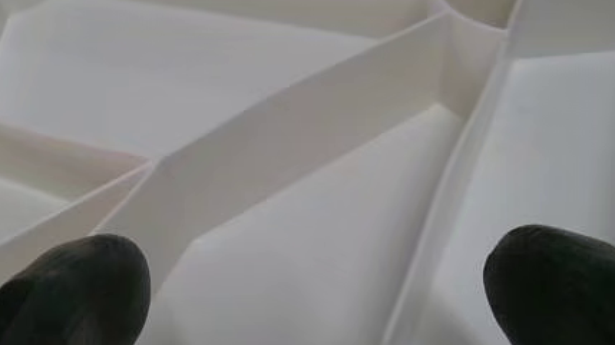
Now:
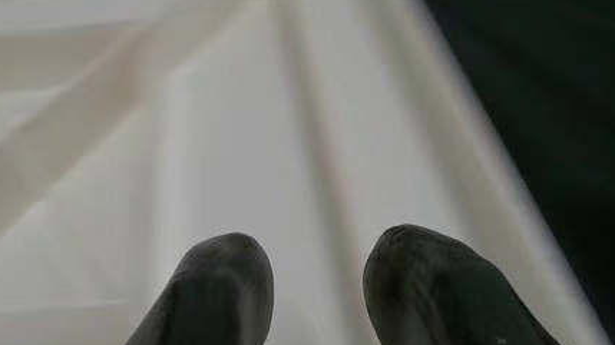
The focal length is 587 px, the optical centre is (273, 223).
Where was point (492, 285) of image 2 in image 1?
on the gripper
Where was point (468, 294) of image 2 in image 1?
on the gripper
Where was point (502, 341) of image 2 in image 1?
on the gripper
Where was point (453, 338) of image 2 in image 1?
on the gripper
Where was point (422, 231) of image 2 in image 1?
on the gripper
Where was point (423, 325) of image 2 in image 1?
on the gripper
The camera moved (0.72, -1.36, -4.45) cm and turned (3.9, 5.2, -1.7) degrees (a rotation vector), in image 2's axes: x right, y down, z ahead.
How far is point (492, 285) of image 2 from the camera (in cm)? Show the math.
Same point in image 1: it moves with the camera, so can't triangulate
Depth: about 7.1 cm
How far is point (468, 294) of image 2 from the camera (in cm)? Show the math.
Same point in image 1: it moves with the camera, so can't triangulate
Depth: about 7.0 cm
